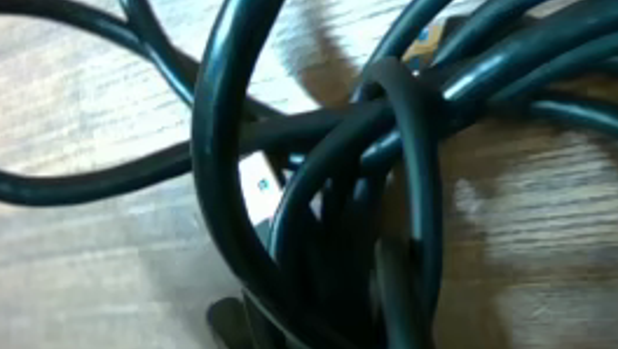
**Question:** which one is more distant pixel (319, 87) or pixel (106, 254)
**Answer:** Pixel (106, 254).

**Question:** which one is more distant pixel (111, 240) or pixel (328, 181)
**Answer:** Pixel (111, 240).

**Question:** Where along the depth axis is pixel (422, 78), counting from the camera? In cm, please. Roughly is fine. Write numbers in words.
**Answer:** Thirteen centimetres.

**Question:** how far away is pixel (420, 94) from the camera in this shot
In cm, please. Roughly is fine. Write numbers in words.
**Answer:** Twelve centimetres.

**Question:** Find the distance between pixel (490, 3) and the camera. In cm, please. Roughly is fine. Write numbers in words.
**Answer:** Thirteen centimetres.

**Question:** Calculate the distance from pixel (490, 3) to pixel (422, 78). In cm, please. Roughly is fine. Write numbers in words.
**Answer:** Two centimetres.

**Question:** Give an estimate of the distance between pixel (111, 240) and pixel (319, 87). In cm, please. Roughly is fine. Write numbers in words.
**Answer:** Eight centimetres.

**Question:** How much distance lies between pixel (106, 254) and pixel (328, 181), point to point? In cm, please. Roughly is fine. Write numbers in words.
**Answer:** Eleven centimetres.

